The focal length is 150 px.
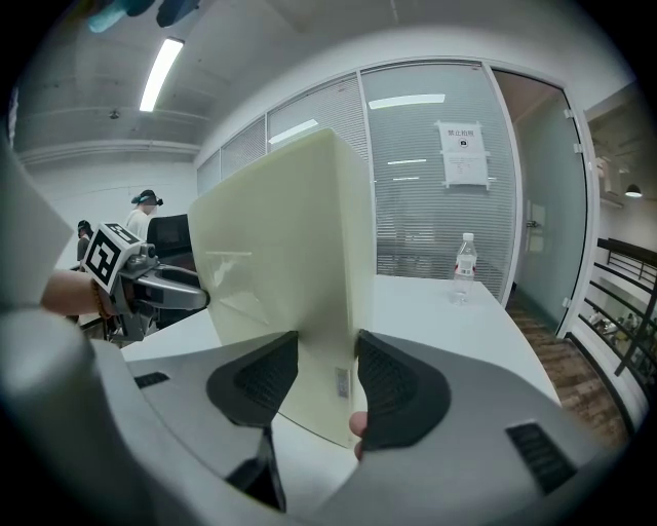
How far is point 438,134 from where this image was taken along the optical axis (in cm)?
77.4

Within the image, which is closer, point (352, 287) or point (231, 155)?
point (352, 287)

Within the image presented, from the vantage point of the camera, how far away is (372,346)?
7.9 cm

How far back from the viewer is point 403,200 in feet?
3.372

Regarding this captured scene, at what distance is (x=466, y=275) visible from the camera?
37.3cm

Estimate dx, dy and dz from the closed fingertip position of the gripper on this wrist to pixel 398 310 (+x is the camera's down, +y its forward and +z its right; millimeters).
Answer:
(97, 337, 216)

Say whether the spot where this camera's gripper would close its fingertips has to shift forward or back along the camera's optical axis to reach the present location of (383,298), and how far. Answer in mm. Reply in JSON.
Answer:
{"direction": "forward", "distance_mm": 423}

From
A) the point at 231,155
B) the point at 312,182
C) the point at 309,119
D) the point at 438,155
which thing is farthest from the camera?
the point at 231,155

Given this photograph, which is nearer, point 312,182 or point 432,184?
point 312,182

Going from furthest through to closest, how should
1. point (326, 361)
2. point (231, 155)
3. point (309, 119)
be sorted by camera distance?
point (231, 155)
point (309, 119)
point (326, 361)

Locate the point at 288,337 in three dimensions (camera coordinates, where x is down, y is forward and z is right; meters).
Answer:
(0.049, 0.093, -0.027)

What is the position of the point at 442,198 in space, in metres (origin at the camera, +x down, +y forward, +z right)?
(-0.437, 0.899, 0.779)

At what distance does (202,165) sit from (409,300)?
3.675m

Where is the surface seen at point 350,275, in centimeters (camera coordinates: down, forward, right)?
(0.8, 8.4, 1.1)

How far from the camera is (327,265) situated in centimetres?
8.7

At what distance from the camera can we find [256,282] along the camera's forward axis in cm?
11.0

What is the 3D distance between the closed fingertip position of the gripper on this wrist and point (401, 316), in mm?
386

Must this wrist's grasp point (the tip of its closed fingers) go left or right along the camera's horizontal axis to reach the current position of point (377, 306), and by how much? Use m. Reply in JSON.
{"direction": "right", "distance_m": 0.158}

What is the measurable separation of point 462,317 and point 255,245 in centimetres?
52.3

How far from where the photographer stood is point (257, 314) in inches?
4.63

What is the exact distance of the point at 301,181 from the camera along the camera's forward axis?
0.082m

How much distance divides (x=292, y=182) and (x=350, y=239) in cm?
4.8

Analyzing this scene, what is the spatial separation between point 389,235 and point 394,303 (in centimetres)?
77.5

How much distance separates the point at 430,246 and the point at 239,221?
1.216 m

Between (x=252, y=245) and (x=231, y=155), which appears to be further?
(x=231, y=155)

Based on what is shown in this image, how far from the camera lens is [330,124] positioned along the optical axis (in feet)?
3.588

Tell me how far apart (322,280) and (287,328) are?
0.049 m
